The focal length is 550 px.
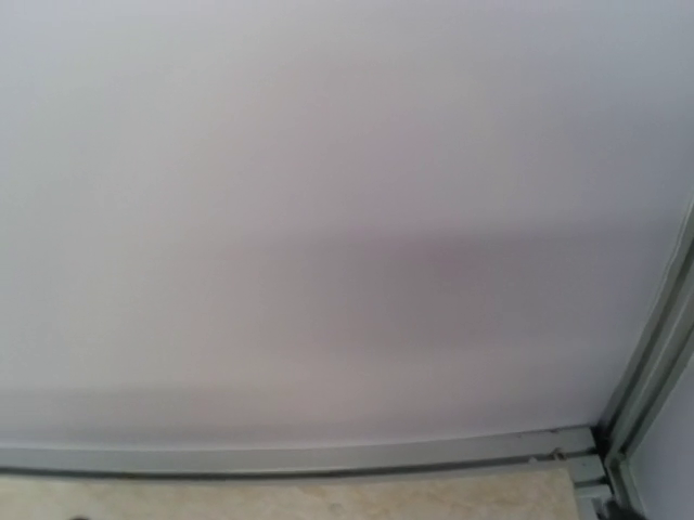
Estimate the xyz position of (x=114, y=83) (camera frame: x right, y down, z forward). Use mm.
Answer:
(-112, -87, 255)

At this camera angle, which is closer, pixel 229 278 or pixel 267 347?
pixel 229 278

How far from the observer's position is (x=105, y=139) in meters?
0.275

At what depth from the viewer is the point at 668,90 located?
0.859 ft

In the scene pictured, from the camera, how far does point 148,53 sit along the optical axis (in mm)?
246

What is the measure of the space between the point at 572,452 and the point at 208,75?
436 mm

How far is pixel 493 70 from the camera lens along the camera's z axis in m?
0.257

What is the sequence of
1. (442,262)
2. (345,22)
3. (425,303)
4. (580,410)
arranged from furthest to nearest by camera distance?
(580,410) → (425,303) → (442,262) → (345,22)

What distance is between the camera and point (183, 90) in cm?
25.9

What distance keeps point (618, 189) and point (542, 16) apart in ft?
0.395

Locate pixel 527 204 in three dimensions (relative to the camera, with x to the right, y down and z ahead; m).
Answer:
(0.108, -0.033, 0.311)

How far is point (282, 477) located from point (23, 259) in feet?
0.937

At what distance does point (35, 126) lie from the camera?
0.268 meters

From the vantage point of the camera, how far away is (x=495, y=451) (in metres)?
0.474

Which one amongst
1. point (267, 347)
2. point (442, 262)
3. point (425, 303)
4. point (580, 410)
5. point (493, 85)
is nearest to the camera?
point (493, 85)

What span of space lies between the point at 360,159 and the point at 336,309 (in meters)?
0.115

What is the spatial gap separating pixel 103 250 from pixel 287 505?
0.857 ft

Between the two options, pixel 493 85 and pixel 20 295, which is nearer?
pixel 493 85

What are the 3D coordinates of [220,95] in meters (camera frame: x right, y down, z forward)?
(-0.059, -0.081, 0.263)

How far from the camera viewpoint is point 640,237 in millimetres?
331

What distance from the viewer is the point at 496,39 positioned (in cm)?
24.5

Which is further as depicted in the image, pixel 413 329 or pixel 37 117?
pixel 413 329

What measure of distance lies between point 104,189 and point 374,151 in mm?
152
